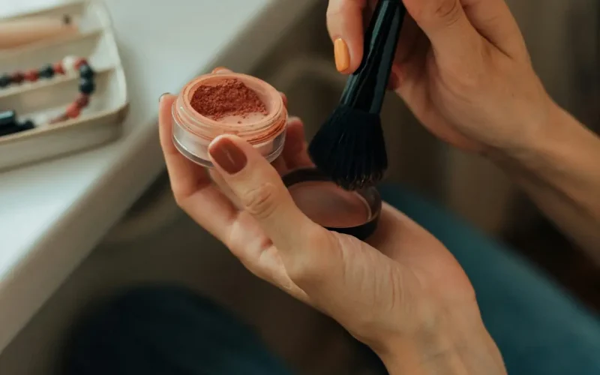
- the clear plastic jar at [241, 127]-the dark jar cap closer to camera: The clear plastic jar
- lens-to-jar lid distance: 463 mm
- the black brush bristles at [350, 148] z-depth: 423 mm
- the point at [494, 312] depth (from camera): 523 mm
